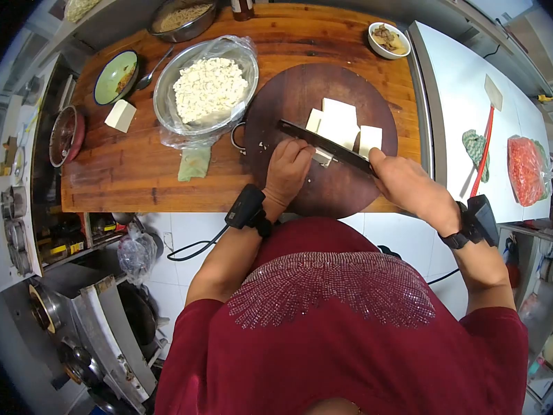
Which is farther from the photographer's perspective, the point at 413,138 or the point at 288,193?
the point at 413,138

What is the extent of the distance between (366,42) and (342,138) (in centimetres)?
35.0

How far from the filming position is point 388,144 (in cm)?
41.1

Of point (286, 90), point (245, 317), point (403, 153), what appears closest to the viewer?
point (245, 317)

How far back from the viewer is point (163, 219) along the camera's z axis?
1265 mm

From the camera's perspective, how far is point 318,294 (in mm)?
174

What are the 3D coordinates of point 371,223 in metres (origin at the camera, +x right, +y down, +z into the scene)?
(0.573, 0.094, 1.195)

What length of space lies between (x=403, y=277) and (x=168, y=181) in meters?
0.514

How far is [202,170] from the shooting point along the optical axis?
452 mm

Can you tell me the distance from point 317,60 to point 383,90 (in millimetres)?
187

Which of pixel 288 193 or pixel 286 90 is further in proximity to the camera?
pixel 286 90

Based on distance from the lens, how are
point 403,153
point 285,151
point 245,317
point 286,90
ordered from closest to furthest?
point 245,317
point 285,151
point 286,90
point 403,153

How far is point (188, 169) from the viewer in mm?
442

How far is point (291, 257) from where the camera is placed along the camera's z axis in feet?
0.741

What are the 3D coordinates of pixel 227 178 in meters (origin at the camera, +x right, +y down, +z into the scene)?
(-0.110, -0.066, 0.469)

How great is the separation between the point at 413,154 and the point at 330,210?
279 millimetres

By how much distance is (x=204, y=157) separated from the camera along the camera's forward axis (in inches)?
17.30

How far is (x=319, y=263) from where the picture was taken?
208 mm

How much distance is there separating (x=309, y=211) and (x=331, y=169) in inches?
3.87

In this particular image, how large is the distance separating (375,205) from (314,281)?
30.7 centimetres

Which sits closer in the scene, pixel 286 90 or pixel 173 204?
pixel 286 90

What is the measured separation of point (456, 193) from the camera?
373 mm

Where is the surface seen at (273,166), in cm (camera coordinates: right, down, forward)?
(-0.5, -7.1, 36.3)
